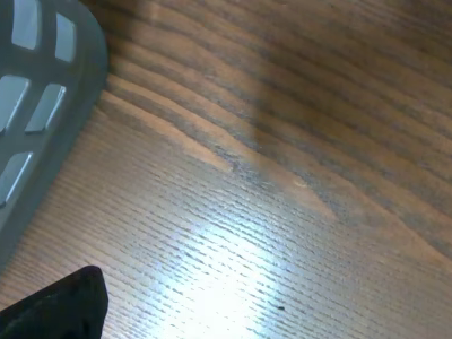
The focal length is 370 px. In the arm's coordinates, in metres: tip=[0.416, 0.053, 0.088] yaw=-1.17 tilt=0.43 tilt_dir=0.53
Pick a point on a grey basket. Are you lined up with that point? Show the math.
Grey basket: pixel (11, 45)
Spot straight below the gripper: (290, 217)
Error right in the picture: about -0.089 m
Error up in the picture: about 0.070 m
Picture right, in the arm's axes = (cos(yaw), sin(yaw)) = (cos(-1.17), sin(-1.17)) = (0.390, -0.921)
Picture up, in the arm's axes = (-sin(yaw), cos(yaw)) = (0.921, 0.390)
Move = error right * picture right + error up * picture up = -0.089 * (0.390, -0.921) + 0.070 * (0.921, 0.390) = (0.030, 0.109) m
Target = tip + move = (0.416, 0.053) + (0.030, 0.109) = (0.446, 0.162) m
Length of the move = sqrt(0.030^2 + 0.109^2) = 0.113 m
Lined up (within 0.02 m)? 0.113 >= 0.02, so no
